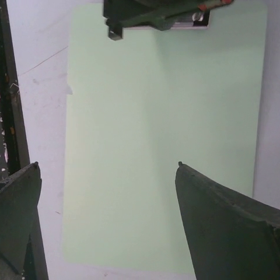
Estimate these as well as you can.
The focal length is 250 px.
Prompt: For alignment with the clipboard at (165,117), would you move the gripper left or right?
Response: The clipboard at (165,117)? right.

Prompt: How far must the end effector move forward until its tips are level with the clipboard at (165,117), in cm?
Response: 13.1 centimeters more.

